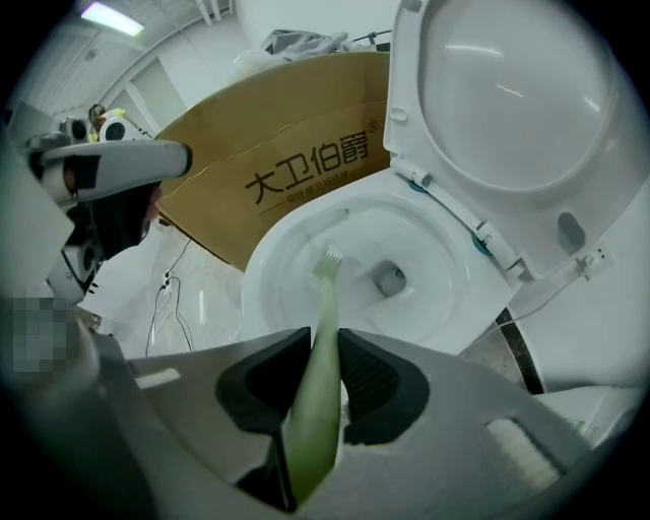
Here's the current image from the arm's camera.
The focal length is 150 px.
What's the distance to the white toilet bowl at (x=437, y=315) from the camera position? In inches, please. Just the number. 8.4
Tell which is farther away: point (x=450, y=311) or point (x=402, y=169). point (x=402, y=169)
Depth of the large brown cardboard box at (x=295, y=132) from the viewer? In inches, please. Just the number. 10.9
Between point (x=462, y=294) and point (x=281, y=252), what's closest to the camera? point (x=462, y=294)
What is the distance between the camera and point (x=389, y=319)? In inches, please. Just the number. 11.0
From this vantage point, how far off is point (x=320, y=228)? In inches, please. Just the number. 13.4
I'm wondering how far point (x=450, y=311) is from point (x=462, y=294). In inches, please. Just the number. 1.4
